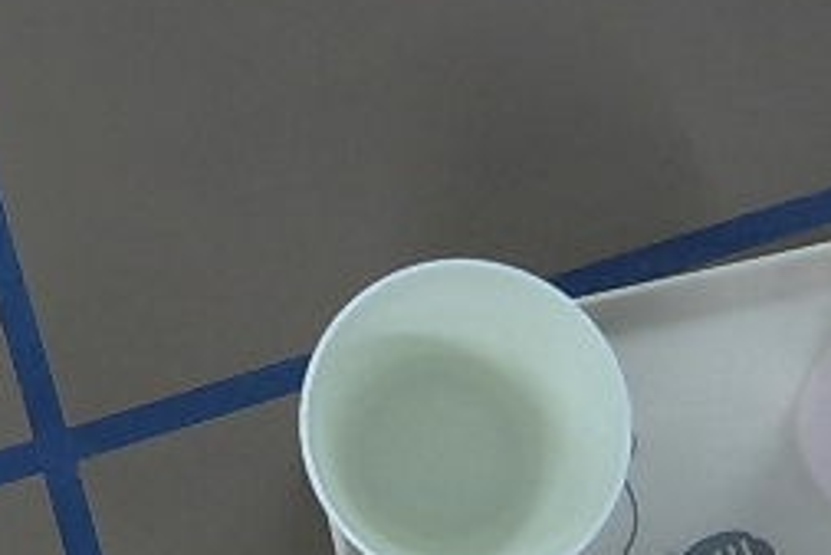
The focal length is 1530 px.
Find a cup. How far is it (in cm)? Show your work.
Position in the image: (464, 399)
Opposite edges: (300, 426), (628, 426)
Apparent size = 628 - 300 = 328 px
Actual size ≈ 8.4 cm
Depth = focal length × actual size / apparent size = 1530 × 8.4 / 328 = 39.2 cm
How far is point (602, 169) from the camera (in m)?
0.431
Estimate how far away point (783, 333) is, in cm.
41.7
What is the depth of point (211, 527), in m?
0.412
